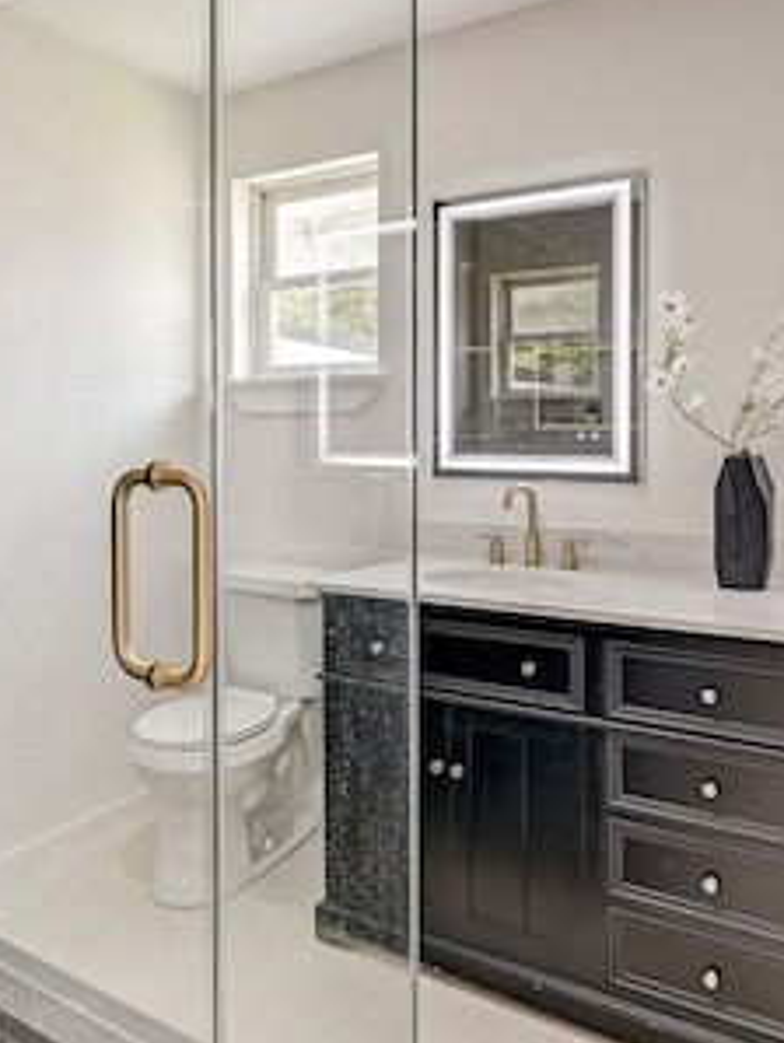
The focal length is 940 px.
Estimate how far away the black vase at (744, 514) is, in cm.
207.0
